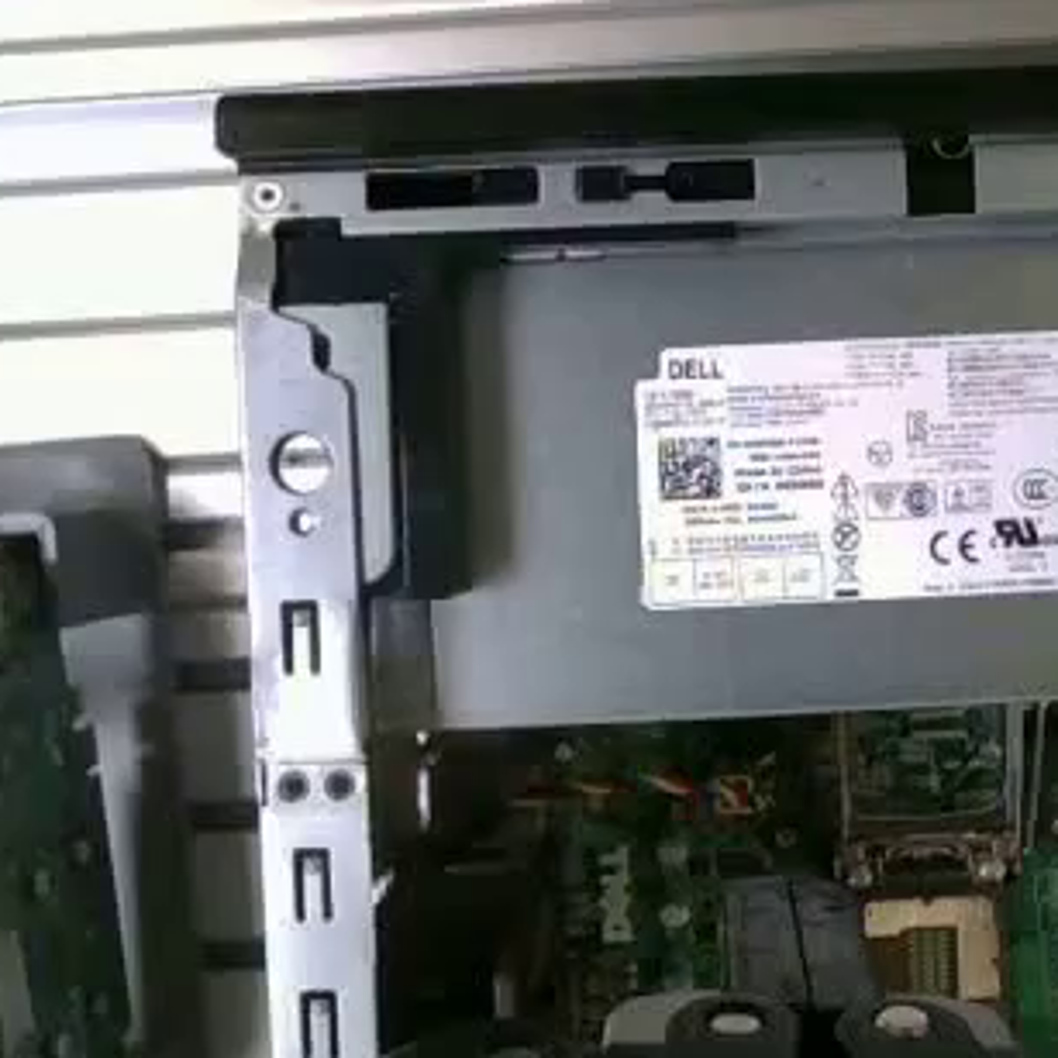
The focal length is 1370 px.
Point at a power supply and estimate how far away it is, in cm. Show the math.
Location: (815, 525)
Edges: (804, 233), (826, 708)
Span in the image = √((826 − 804)² + (708 − 233)²) = 476 px
Physical span ≈ 7.7 cm
Depth = focal length × physical span ÷ span in the image = 1370 × 7.7 ÷ 476 = 22.2 cm
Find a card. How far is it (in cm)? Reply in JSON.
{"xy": [18, 873], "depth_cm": 31.4}
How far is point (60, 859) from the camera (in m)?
0.333
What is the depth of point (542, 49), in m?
0.372
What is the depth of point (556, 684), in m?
0.222
